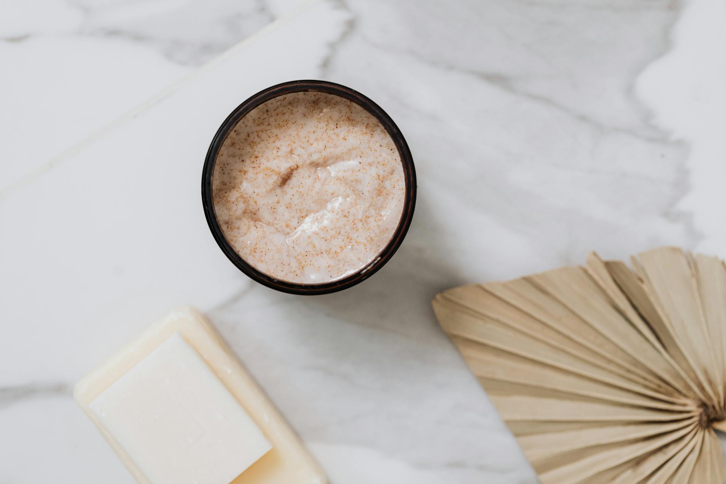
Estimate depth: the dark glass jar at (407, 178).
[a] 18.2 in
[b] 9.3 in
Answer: b
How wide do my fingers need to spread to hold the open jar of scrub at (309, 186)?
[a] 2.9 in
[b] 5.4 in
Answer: a
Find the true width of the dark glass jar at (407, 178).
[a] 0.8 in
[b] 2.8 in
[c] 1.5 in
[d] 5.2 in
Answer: b
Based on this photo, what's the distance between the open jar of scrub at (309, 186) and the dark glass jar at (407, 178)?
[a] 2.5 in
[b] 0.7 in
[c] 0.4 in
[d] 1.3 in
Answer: d
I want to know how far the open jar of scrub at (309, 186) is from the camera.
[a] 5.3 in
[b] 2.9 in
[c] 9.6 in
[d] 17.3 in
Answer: c
